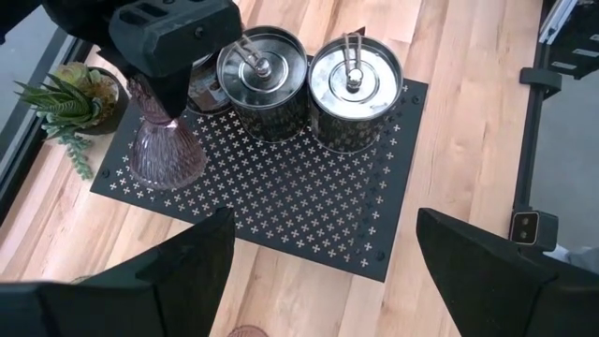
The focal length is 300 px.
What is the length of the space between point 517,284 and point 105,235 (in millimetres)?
520

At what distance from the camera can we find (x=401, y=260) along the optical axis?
1.396 ft

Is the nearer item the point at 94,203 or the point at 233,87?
the point at 233,87

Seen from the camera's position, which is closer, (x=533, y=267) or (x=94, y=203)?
(x=533, y=267)

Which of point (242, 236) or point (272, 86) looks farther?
point (242, 236)

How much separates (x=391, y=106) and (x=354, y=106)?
2.9cm

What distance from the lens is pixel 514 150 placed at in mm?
454

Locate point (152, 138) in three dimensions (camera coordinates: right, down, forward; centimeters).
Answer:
(-12.3, -2.7, 24.7)

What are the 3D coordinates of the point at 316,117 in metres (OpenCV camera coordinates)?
(0.013, -0.047, 0.267)

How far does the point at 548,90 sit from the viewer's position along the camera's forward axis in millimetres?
470

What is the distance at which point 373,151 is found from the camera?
0.32 metres

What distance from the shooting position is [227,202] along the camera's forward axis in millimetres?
314

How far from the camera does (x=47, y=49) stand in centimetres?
50.8

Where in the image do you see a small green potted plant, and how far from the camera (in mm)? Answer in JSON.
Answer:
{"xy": [69, 98], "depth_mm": 391}

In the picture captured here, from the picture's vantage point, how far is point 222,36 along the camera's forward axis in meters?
0.15

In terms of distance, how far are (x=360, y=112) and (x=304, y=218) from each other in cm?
12.3

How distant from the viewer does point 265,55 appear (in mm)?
255

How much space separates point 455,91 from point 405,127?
0.718 feet
